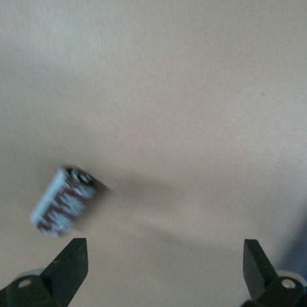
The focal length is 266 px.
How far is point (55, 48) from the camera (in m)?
0.200
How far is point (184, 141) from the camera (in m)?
0.216
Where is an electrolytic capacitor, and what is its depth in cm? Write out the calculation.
Position in the image: (65, 200)
Edge pixels: (44, 233), (83, 170)
Apparent size = sqrt((83 - 44)^2 + (233 - 170)^2) = 74 px
Physical size: about 5.4 cm
Depth = focal length * physical size / apparent size = 266 * 5.4 / 74 = 19.4 cm
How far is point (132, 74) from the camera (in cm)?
20.6
